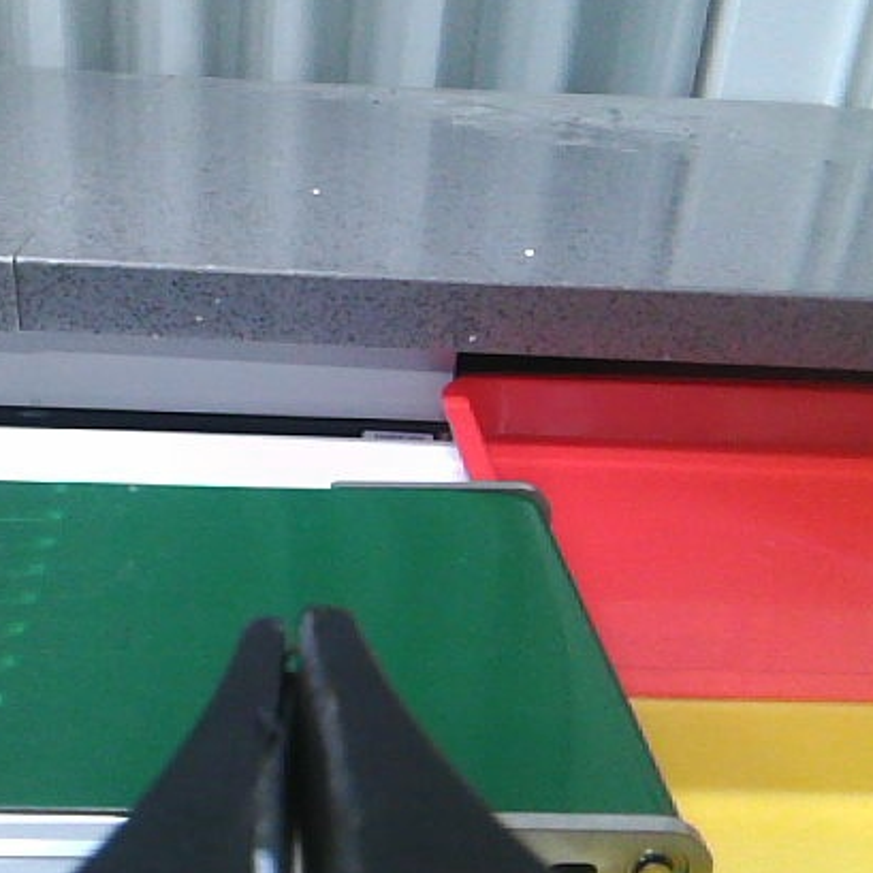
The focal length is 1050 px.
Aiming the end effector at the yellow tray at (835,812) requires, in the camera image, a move down.
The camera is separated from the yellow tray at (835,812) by 33.9 centimeters.
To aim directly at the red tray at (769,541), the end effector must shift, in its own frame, down.
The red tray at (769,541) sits 42.8 centimeters from the gripper's fingertips.
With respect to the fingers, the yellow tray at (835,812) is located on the right.
